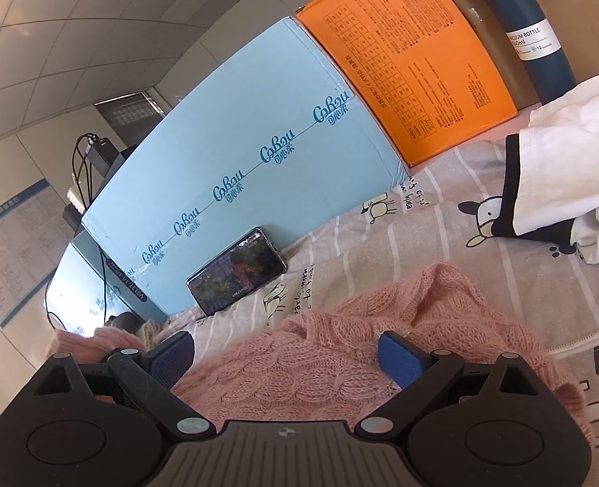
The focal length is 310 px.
At what distance from the camera does pixel (236,21) appear?
Answer: 329.0 cm
Estimate how far from the lens pixel (111,187) is.
Answer: 43.2 cm
So how far away from us is pixel (385,414) in this picture?
Answer: 6.0 cm
Roughly how far is pixel (159,106) from pixel (396,87) in the actual scene?
Answer: 461.8 cm
Tell me the distance from the viewpoint to pixel (179,442).
Answer: 5.0 cm
Pixel (159,106) vs pixel (396,87): is the first one farther from the camera?
Answer: yes
What is the depth value of pixel (72,365)?
Answer: 6.7 cm
